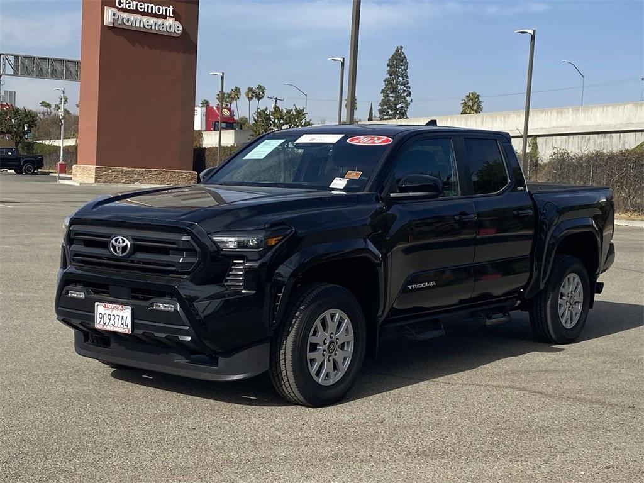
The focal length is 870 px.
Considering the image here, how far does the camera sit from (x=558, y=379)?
676 centimetres

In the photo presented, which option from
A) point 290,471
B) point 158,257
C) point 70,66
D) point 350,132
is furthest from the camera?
point 70,66

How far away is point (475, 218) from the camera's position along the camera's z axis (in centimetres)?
700

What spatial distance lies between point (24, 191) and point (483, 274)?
31.2m

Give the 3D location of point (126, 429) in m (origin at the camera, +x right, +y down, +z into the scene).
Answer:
(-1.15, 1.11, 5.10)

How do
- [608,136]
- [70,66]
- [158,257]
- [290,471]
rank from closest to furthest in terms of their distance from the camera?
[290,471], [158,257], [608,136], [70,66]

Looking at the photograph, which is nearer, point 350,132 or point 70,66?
point 350,132

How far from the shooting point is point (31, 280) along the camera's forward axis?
10969 mm

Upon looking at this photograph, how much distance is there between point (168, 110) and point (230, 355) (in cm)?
4330

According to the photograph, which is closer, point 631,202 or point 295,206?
point 295,206

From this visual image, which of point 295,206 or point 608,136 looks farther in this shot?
point 608,136

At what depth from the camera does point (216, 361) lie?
5367 millimetres

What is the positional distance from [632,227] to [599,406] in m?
22.2

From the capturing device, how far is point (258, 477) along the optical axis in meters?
4.38

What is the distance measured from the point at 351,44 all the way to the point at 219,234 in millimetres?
15230

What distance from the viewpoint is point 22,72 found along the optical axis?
73750 mm

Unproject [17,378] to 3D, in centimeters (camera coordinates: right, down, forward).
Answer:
(-219, 98, 623)

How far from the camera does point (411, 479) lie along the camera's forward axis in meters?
4.44

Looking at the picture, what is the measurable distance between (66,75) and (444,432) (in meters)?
73.7

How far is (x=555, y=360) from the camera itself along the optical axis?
748 cm

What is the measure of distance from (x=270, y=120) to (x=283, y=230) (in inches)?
1978

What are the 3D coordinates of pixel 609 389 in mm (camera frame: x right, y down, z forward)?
(2146, 1104, 6477)

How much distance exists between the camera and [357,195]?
6.17 m
